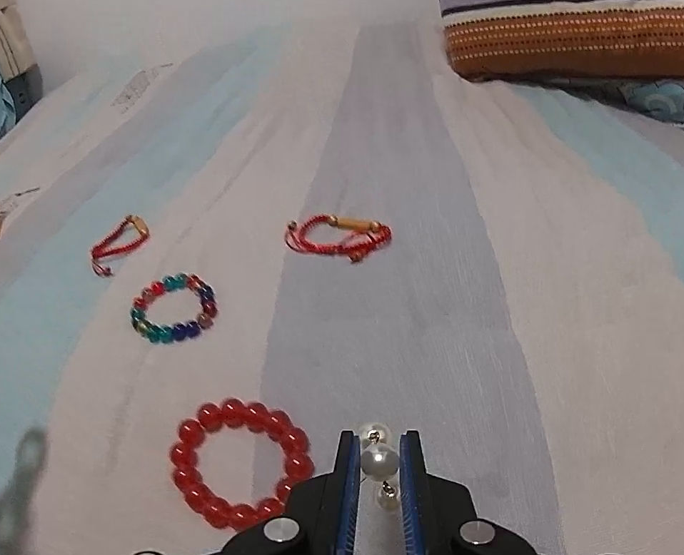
Q: What's nearer the camera in this picture, pixel 353,150 or the pearl earring at 380,463?
A: pearl earring at 380,463
Q: Estimate the distance from the camera to pixel 244,220. Use centimetres. Number only.
A: 36.9
Q: depth from camera for pixel 390,227
Use centimetres. Number only.
A: 33.7
Q: What's the depth of pixel 341,384 in this frame (centimetres)? Number only.
A: 22.9
Q: Depth of pixel 39,378 minus depth of pixel 468,521 (centimetres)? Number only.
A: 18.1
Q: Any idea how far pixel 390,227 is from the pearl earring at 380,463 (centimetres)? Number only.
A: 24.0
Q: Could you tell me how far apart pixel 455,520 and pixel 468,521 really are (centimetres)? Number only.
A: 0.3
